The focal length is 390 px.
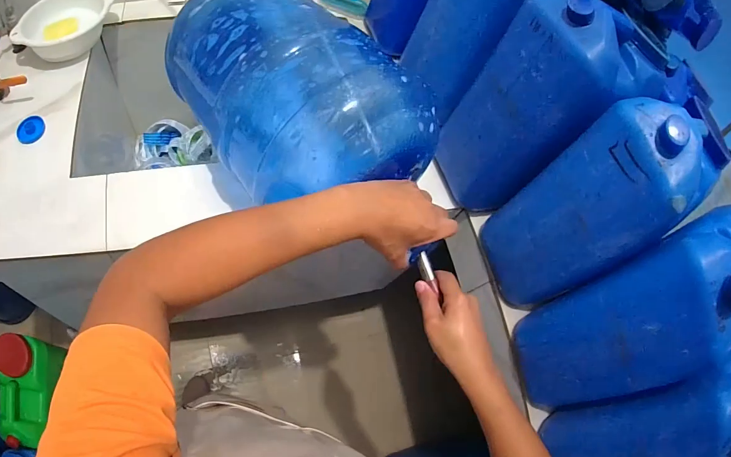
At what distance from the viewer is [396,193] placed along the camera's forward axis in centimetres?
37.7

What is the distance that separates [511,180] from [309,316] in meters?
1.067

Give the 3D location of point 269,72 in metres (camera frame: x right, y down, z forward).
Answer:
(-0.096, -0.163, 0.369)

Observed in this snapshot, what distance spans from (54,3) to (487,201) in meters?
0.914

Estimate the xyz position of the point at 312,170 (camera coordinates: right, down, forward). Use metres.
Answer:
(-0.053, -0.058, 0.378)

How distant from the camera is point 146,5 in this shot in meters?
0.649

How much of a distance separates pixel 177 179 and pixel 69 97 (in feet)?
0.965

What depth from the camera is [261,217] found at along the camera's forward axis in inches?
12.30

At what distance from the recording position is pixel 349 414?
128.3 cm

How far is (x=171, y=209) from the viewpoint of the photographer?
1.665ft

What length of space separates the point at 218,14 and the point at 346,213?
0.311 metres

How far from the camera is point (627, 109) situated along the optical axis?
37.7cm

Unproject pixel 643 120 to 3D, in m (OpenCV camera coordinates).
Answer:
(0.344, -0.118, 0.361)

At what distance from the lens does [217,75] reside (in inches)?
15.82

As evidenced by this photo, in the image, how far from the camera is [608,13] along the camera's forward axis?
376 mm

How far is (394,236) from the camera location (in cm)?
37.5
